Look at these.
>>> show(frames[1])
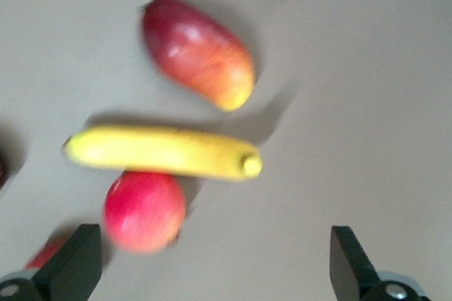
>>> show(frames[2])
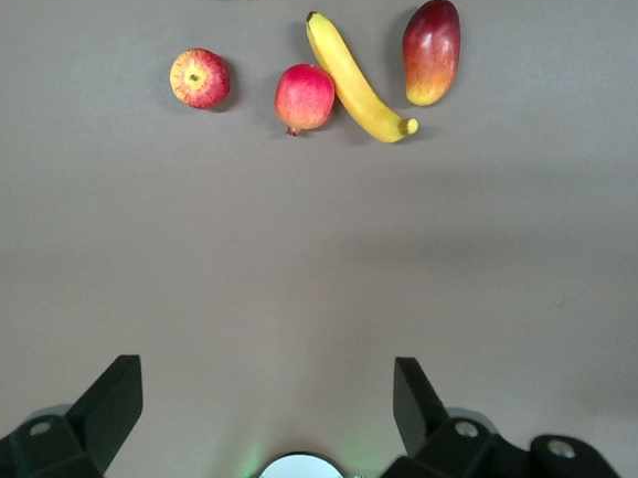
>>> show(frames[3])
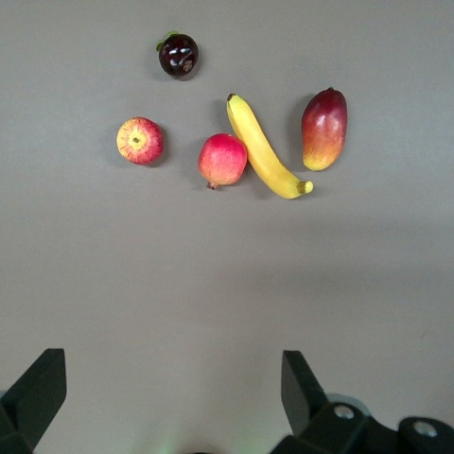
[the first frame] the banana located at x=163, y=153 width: 44 mm
